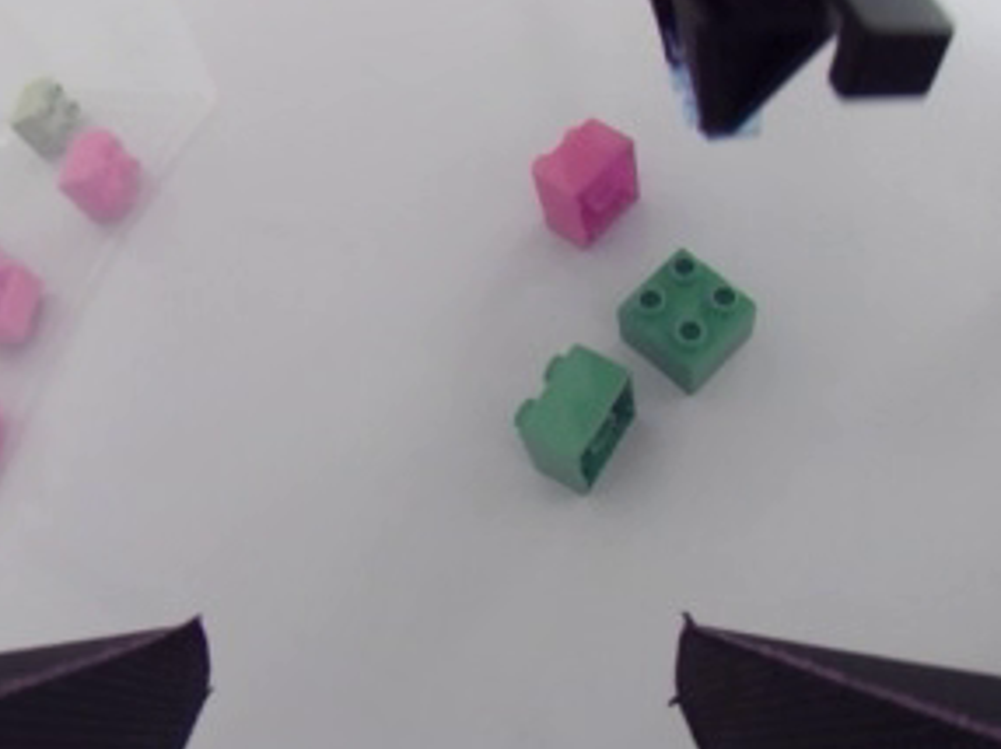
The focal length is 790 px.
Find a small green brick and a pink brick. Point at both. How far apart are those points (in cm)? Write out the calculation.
Small green brick: pixel (687, 316), depth ≈ 22.6 cm
Pink brick: pixel (586, 176), depth ≈ 24.4 cm
Difference in the image plane ≈ 5.5 cm
Depth difference = 24.4 - 22.6 = 1.8 cm
Total distance = √(difference in the image plane² + depth difference²) = √(5.5² + 1.8²) = 5.8 cm
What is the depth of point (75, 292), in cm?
32.0
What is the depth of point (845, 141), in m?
0.258
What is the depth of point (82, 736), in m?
0.073
